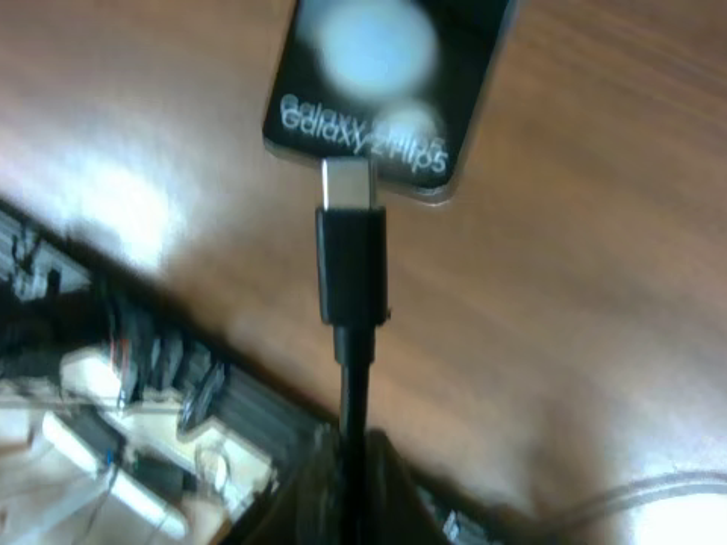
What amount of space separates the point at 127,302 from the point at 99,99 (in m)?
0.191

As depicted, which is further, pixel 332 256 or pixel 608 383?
pixel 608 383

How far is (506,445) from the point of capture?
377 mm

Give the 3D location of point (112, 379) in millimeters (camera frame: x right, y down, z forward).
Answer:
(-234, 100, 454)

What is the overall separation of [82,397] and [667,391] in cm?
50.8

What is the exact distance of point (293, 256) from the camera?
410 millimetres

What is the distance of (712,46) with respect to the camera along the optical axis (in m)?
0.297

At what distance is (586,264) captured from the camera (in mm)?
339

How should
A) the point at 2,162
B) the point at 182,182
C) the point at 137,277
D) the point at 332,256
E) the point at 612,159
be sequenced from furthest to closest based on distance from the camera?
the point at 2,162 → the point at 137,277 → the point at 182,182 → the point at 612,159 → the point at 332,256

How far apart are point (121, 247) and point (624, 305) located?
0.434 metres

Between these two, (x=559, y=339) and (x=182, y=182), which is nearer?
(x=559, y=339)

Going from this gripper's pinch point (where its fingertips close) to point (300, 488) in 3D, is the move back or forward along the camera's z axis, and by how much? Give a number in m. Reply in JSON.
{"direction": "back", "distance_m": 0.028}

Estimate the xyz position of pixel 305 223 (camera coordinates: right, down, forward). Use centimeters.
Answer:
(-4.8, -4.0, 40.2)

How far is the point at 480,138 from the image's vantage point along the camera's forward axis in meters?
0.348

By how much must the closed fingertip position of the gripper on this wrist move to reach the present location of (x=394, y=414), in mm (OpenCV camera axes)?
(27, 81, 308)

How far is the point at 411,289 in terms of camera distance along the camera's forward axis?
382mm

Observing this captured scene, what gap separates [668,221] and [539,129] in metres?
0.102

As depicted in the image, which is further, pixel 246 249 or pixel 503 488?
pixel 246 249

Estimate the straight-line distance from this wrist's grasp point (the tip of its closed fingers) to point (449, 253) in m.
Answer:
0.285

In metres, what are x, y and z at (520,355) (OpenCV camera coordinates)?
(0.115, 0.061, 0.363)

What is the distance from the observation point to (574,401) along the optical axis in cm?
35.6

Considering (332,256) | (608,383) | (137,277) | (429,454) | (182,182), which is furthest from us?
(137,277)

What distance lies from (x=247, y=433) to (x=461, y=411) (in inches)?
7.41

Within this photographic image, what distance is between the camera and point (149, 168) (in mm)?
443

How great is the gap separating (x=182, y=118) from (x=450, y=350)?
11.81 inches

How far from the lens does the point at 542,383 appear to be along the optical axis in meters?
0.361

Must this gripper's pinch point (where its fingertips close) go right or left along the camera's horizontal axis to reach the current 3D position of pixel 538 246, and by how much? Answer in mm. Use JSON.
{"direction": "right", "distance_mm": 124}
